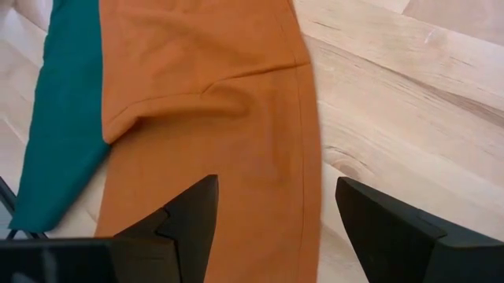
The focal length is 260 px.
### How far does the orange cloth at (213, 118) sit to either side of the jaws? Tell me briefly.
1.8 inches left.

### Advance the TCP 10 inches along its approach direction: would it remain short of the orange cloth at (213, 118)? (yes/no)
No

